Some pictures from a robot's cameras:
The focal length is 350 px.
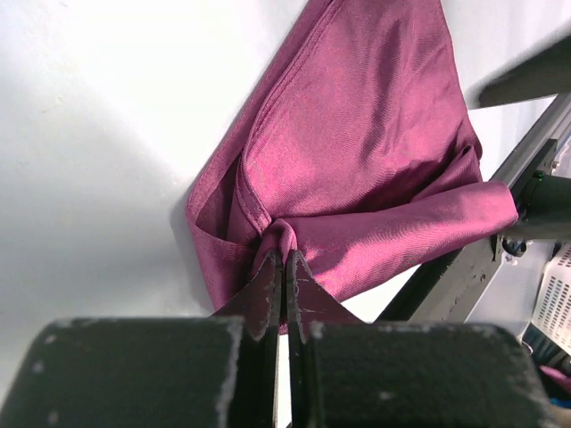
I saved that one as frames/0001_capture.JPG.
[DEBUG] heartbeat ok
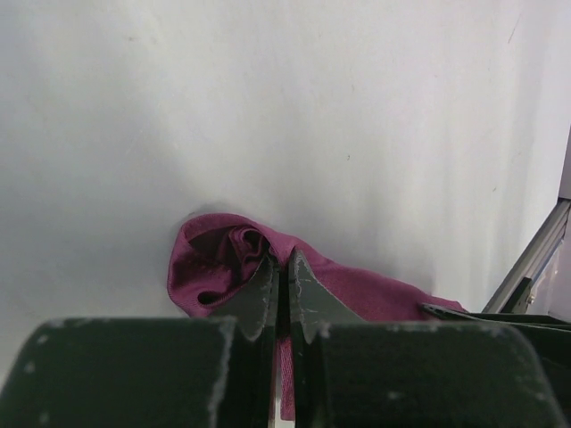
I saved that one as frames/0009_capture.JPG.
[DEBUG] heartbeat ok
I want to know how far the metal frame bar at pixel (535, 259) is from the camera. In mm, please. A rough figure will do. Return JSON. {"result_mm": 530}
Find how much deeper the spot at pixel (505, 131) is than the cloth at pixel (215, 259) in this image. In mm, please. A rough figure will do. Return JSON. {"result_mm": 192}
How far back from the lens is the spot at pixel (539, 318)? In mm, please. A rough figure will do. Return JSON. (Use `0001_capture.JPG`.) {"result_mm": 794}
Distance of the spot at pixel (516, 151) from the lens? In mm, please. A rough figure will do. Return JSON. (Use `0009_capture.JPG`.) {"result_mm": 361}
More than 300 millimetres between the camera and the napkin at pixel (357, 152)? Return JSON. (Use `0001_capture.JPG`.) {"result": false}
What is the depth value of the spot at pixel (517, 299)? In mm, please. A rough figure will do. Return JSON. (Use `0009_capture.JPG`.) {"result_mm": 474}
